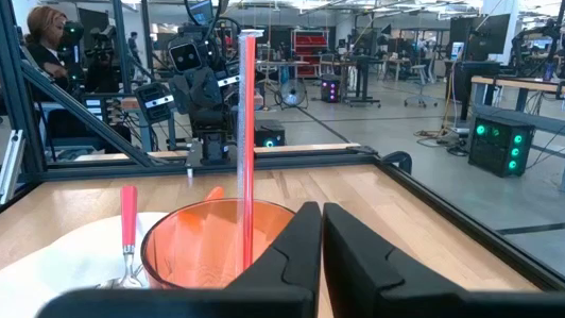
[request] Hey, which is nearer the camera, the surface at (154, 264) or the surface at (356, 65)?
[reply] the surface at (154, 264)
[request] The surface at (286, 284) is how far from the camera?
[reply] 0.058m
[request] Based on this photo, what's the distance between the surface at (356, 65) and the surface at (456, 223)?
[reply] 4.792m
